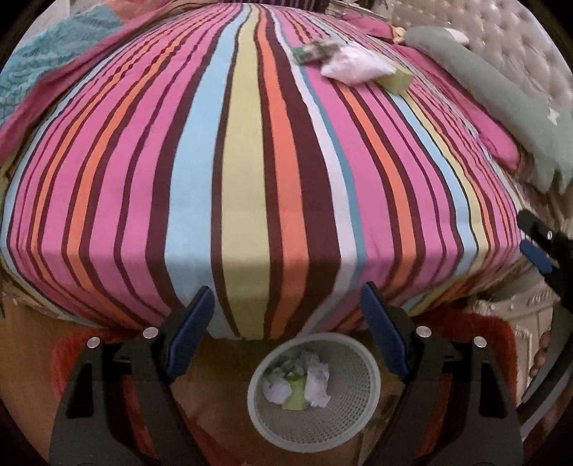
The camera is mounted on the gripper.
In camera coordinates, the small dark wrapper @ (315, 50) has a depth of 237 millimetres.
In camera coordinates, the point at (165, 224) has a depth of 131 millimetres.
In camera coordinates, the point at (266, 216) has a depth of 147 millimetres.
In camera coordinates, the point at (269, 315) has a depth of 196 millimetres.
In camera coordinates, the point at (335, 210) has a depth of 157 millimetres.
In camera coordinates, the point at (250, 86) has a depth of 205 millimetres.
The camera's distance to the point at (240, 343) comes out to 528 millimetres.
